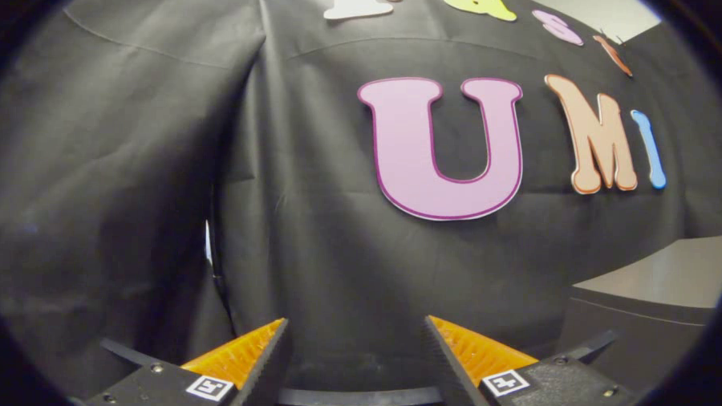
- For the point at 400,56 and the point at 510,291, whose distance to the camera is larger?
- the point at 400,56
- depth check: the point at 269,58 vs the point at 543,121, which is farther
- the point at 269,58
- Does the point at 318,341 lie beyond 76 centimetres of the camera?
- no
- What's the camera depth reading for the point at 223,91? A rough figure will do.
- 34 centimetres
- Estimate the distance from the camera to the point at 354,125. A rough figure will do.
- 39 centimetres
